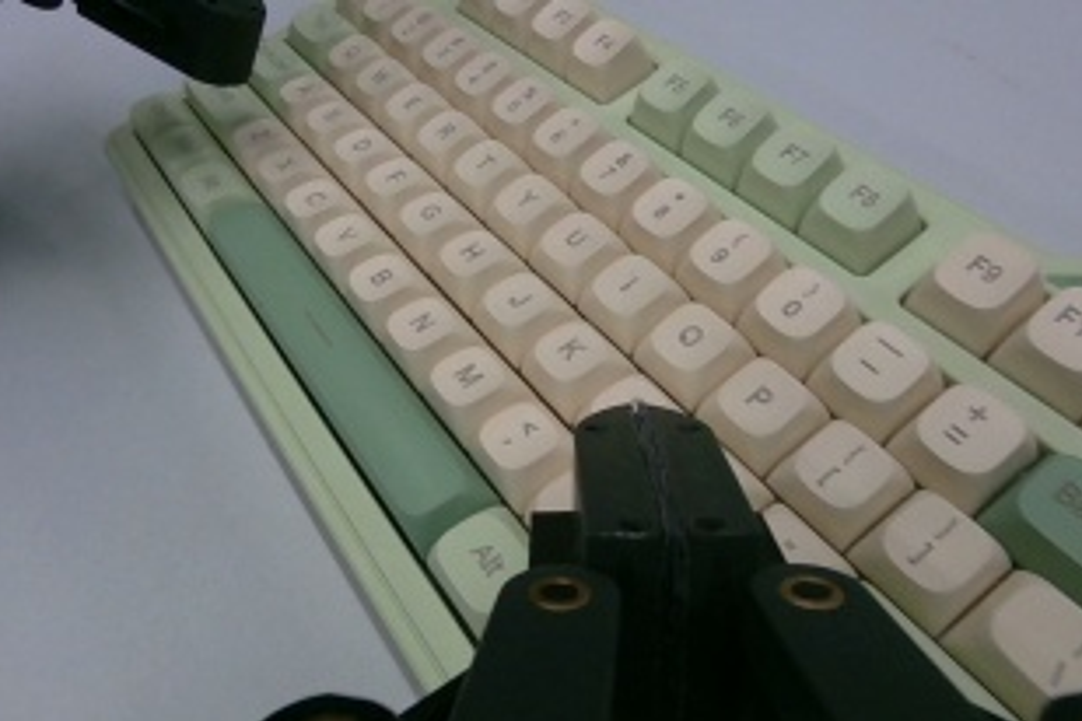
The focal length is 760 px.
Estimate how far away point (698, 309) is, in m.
0.150
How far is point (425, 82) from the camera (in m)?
0.218
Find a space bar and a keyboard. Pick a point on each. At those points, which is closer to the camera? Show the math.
Space bar: at (425, 477), depth ~ 14.2 cm
Keyboard: at (502, 229), depth ~ 17.9 cm
Comparison: 14.2 < 17.9
Answer: space bar
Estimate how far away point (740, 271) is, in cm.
15.0
